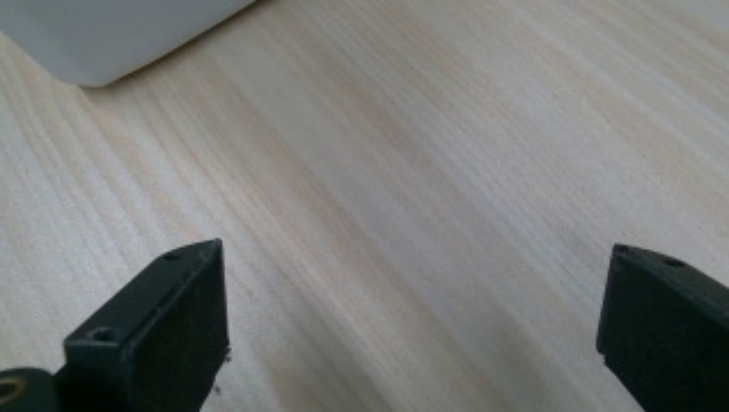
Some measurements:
Prompt: What's the camera's distance to the spot at pixel <26, 5>?
(A) 40 centimetres
(B) 18 centimetres
(C) 27 centimetres
(D) 12 centimetres
Response: D

Prompt: distance camera the spot at pixel <388, 85>
(A) 15 centimetres
(B) 7 centimetres
Response: A

Prompt: Does the box at <108, 14> appear deeper in the image than the spot at pixel <317, 37>?
(A) No
(B) Yes
Response: A

Prompt: what is distance between the box at <108, 14> and the spot at pixel <388, 85>
(A) 8 centimetres
(B) 5 centimetres
(C) 13 centimetres
(D) 22 centimetres
Response: A

Prompt: Give me the depth of the spot at pixel <459, 115>.
(A) 15 centimetres
(B) 8 centimetres
(C) 5 centimetres
(D) 27 centimetres
Response: A

Prompt: How far away from the viewer does the spot at pixel <333, 360> sit?
(A) 8 centimetres
(B) 13 centimetres
Response: B

